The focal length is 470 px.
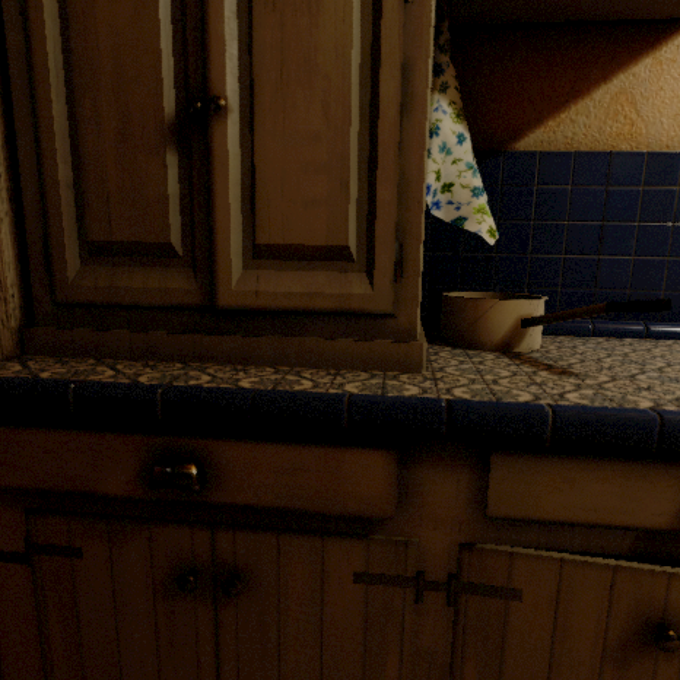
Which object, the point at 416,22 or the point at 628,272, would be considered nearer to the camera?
the point at 416,22

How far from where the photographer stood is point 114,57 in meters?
0.74

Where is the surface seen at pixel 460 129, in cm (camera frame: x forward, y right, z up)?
(92, 24, 41)

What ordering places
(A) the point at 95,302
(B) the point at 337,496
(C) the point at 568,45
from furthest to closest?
(C) the point at 568,45 > (A) the point at 95,302 > (B) the point at 337,496

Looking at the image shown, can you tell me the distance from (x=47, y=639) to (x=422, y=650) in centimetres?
61

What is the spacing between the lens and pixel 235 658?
732 mm

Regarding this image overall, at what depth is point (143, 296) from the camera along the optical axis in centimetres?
81

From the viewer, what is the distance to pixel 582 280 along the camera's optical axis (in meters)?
1.16

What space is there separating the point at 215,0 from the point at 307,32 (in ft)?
0.47

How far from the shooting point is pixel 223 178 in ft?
2.43

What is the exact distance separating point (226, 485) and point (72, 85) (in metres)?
0.69

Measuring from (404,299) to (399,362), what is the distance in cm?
10

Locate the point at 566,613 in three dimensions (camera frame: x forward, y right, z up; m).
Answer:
(0.63, 0.32, -0.38)

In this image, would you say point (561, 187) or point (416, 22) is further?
point (561, 187)

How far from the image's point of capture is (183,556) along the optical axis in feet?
2.34

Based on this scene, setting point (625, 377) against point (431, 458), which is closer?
point (431, 458)

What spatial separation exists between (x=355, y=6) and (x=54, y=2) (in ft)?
1.57

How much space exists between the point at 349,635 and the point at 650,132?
1.26 meters

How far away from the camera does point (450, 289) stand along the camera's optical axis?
1.21 metres

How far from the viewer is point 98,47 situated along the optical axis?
74 centimetres

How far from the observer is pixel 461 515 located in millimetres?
648

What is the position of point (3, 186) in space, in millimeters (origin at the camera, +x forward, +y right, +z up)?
(806, -564, 258)

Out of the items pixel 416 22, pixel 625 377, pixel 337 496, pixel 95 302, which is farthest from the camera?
pixel 95 302
